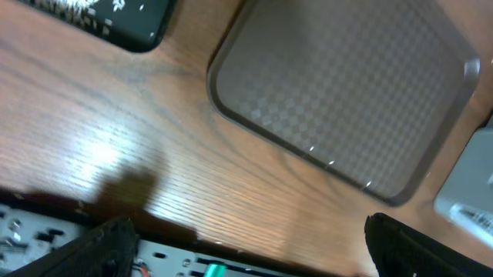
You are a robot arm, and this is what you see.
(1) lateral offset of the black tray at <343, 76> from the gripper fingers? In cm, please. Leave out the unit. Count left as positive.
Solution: -13.5
